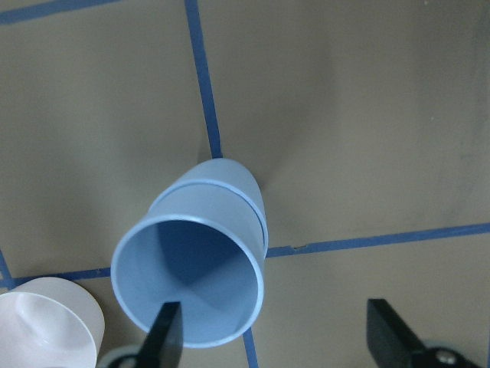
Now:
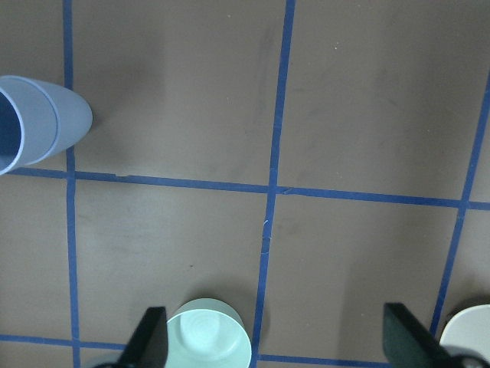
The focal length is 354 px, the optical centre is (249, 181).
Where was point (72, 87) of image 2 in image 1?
[221, 151]
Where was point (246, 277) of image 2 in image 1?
[471, 337]
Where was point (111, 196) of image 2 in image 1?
[288, 272]
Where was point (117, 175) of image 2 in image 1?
[294, 247]
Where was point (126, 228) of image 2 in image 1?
[311, 305]
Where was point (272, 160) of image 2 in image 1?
out of view
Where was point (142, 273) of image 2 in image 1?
[337, 352]
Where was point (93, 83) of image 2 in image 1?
[247, 140]
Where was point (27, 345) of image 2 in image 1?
out of view
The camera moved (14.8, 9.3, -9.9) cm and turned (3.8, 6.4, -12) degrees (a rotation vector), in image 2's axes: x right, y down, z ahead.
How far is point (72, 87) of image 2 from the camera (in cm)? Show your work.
In image 1: (221, 151)
Lens distortion: small
Without the rotation = (221, 151) rotated by (-3.8, -6.4, 12) degrees = (186, 165)
Shift in x = 186 − 72 = 114 px
Pixels from centre = 186 − 249 = -63 px
Depth = (focal length × move right − pixels from centre × move ahead) / shift = (354 × 14.8 − (-63) × (-9.9)) / 114 = (5239.2 − 623.7) / 114 = 4615.5 / 114 = 40.5 cm
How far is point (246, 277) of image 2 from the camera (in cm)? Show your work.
In image 1: (471, 337)
Lens distortion: small
Without the rotation = (471, 337) rotated by (-3.8, -6.4, 12) degrees = (388, 394)
Shift in x = 388 − 246 = 142 px
Pixels from centre = 388 − 249 = 139 px
Depth = (focal length × move right − pixels from centre × move ahead) / shift = (354 × 14.8 − 139 × (-9.9)) / 142 = (5239.2 − (-1376.1)) / 142 = 6615.3 / 142 = 46.6 cm
